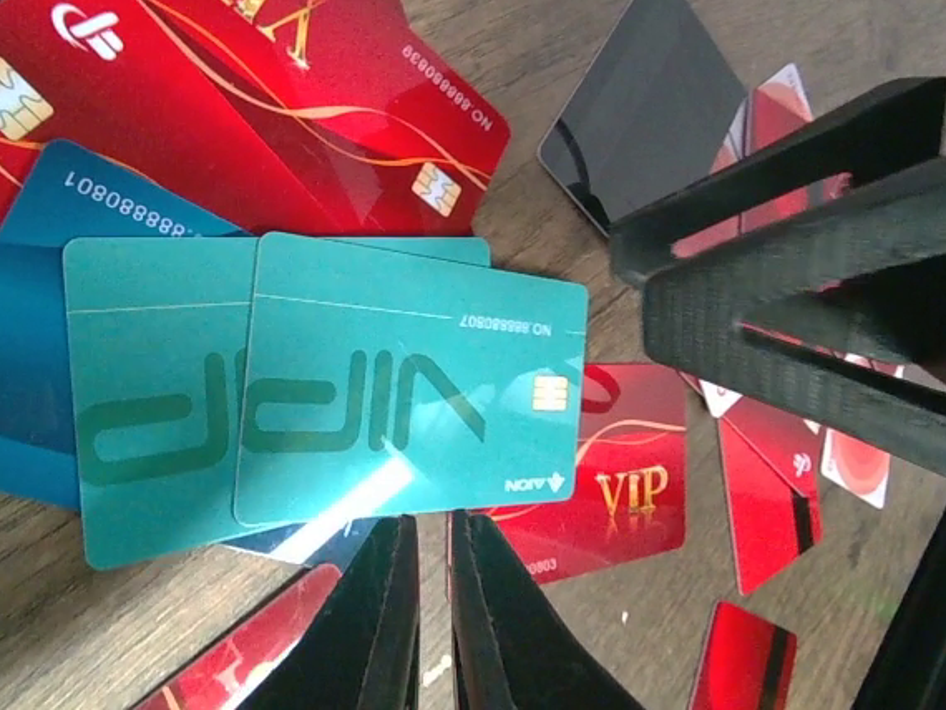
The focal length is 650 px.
If you stood in front of the camera looking at it, would the black VIP card at (641, 130) be on your right?
No
Which way should the wrist shift in the image, left or right, to go from hovering above the black VIP card at (641, 130) to hovering above the teal card at (412, 387)?
Left
Viewed upside down, would the teal card at (412, 387) look lower in the photo than the black VIP card at (641, 130)?
No
